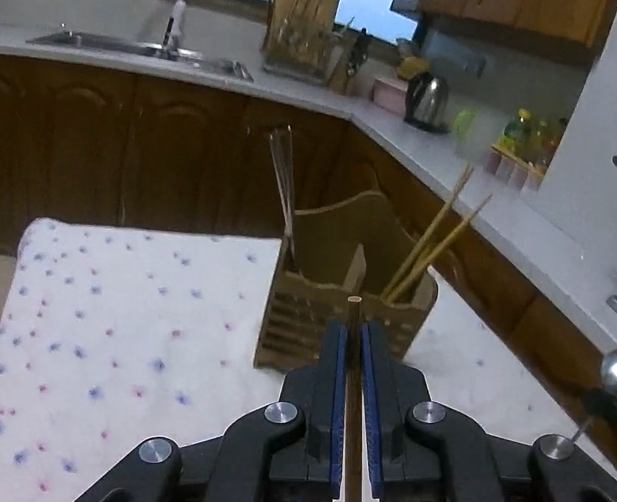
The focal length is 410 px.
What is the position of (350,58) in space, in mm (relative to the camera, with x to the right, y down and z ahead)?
(162, -799, 1562)

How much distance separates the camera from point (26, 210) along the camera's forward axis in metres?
1.168

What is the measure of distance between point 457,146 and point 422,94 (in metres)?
0.324

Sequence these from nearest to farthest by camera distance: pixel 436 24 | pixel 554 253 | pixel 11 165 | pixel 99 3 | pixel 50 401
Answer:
pixel 50 401 < pixel 554 253 < pixel 11 165 < pixel 99 3 < pixel 436 24

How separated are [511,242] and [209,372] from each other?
536 mm

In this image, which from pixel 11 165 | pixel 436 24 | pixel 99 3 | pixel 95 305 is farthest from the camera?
pixel 436 24

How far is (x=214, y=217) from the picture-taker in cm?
138.1

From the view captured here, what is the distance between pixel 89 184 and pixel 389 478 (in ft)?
4.485

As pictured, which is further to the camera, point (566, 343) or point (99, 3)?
point (99, 3)

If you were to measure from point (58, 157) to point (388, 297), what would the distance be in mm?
1194

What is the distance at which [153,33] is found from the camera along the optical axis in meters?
1.437

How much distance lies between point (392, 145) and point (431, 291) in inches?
29.93

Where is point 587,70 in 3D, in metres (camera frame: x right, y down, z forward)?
(0.841, -0.549, 0.945)

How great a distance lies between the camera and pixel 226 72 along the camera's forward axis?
52.77 inches

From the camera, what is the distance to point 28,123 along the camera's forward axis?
3.375ft

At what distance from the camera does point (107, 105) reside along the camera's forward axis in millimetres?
1083

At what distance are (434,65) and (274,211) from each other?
113.6 cm

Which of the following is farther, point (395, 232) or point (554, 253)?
point (554, 253)

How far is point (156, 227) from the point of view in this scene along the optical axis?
1340 millimetres

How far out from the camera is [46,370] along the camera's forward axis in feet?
1.027

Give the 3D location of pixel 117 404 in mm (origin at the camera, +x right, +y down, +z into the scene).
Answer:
(-171, 135, 315)

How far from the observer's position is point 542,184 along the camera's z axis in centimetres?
93.1
